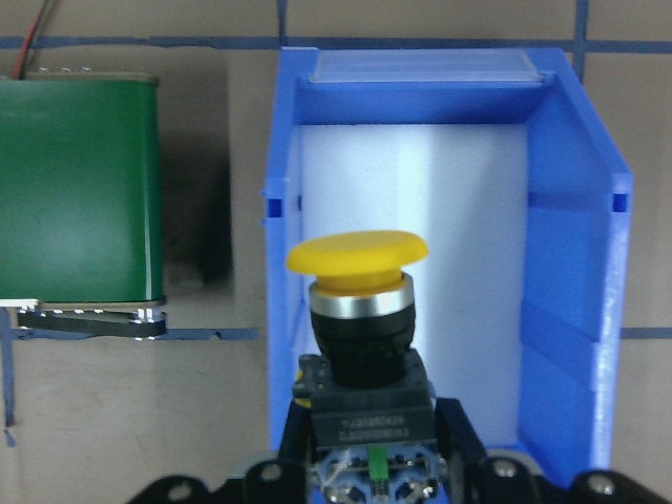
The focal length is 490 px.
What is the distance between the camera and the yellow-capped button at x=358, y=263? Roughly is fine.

14 cm

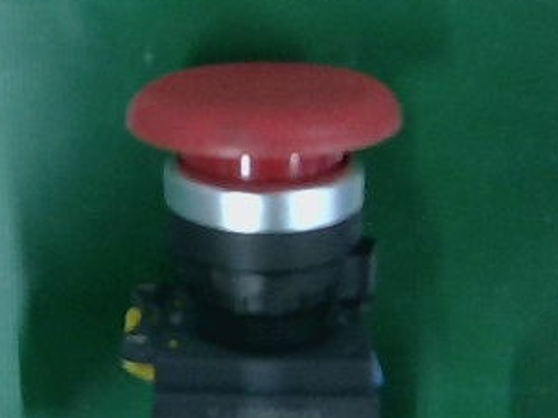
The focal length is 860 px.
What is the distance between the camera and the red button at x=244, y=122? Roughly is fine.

12 cm

